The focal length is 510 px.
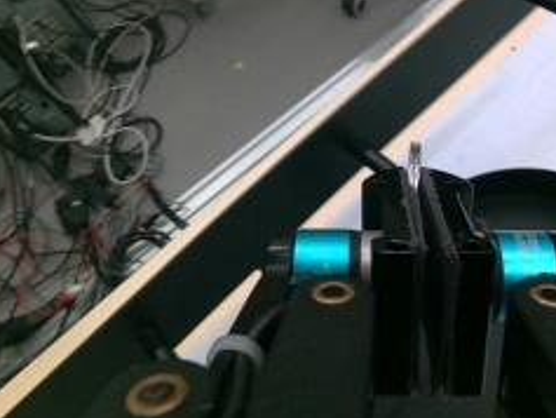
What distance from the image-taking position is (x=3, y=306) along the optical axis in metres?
1.28

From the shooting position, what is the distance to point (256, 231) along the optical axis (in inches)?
5.09

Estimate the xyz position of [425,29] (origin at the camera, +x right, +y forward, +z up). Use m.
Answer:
(0.037, 0.122, 0.045)

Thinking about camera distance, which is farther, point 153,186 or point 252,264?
point 153,186

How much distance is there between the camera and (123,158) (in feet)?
4.28

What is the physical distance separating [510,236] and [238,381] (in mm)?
50

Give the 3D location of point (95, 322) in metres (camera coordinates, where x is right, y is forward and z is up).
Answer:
(-0.040, 0.124, -0.026)

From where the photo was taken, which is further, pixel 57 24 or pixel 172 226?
pixel 57 24

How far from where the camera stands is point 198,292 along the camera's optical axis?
129 millimetres

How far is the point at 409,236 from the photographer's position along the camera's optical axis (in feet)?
0.28

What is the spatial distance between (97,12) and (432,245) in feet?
5.69

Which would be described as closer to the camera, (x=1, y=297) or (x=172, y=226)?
(x=172, y=226)

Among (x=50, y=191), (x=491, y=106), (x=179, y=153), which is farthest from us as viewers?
(x=50, y=191)

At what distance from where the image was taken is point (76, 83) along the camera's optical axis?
1.50m

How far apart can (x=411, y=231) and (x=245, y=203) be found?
0.05m

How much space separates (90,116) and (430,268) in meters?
1.45

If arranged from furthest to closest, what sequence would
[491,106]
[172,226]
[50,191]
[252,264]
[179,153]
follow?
[50,191] > [179,153] > [172,226] > [491,106] > [252,264]

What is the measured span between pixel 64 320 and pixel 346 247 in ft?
3.98

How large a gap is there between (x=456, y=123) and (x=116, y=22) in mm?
1461

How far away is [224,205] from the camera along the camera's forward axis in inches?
4.72

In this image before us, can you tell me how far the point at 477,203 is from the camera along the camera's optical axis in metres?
0.29

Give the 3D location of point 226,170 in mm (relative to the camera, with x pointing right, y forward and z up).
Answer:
(-114, 1212, 90)

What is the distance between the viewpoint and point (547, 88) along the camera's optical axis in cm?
31.6
